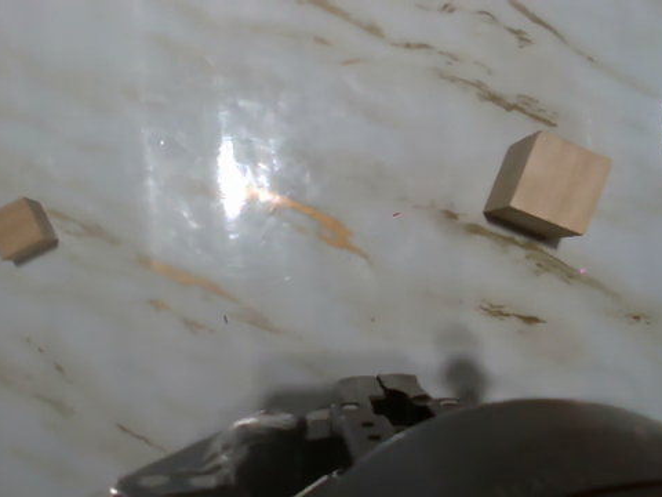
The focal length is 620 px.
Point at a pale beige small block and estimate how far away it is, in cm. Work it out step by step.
Pixel: (548, 185)
Opposite edges: (501, 168), (594, 205)
Apparent size = sqrt((594 - 501)**2 + (205 - 168)**2) = 100 px
Physical size ~ 6.2 cm
Distance = focal length * physical size / apparent size = 620 * 6.2 / 100 = 38.4 cm
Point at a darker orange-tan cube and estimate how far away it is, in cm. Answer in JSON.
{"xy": [19, 229], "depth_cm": 39.1}
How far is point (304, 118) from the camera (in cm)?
42.7
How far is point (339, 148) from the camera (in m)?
0.427
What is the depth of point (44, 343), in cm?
41.6
